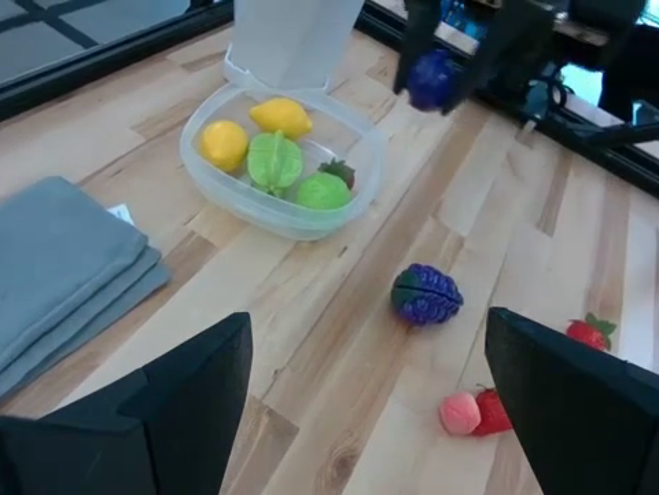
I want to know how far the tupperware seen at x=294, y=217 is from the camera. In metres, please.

0.358 metres

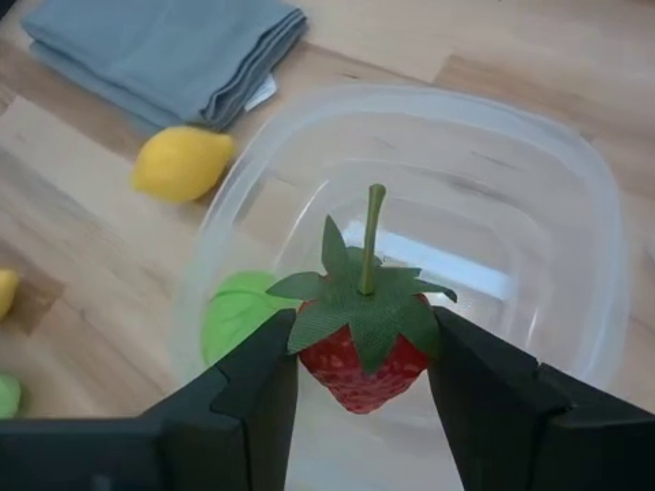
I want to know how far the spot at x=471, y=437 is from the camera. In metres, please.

0.079 metres

